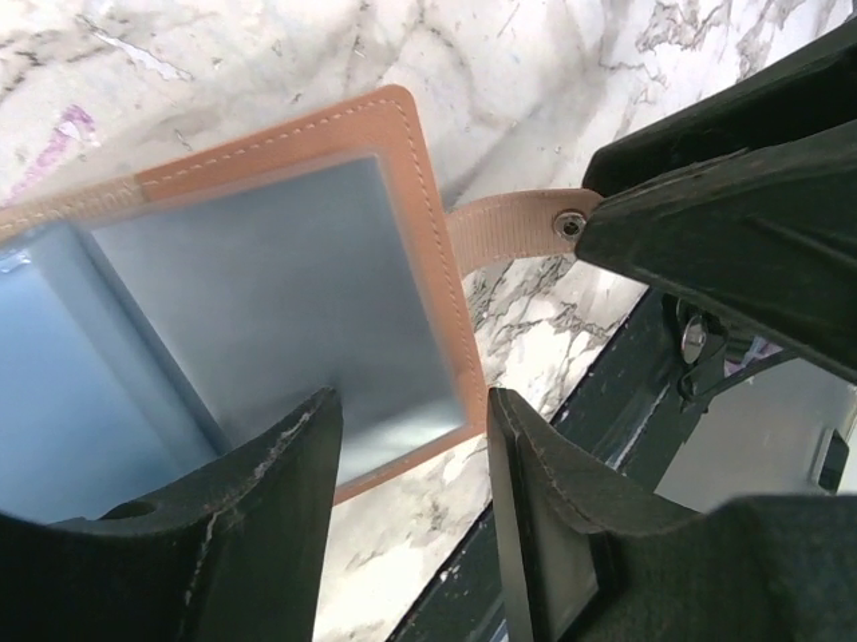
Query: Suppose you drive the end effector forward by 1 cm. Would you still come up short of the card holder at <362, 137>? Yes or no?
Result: yes
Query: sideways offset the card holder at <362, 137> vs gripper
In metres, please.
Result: The TCP must translate sideways to align with the card holder at <362, 137>, by 0.010 m left.
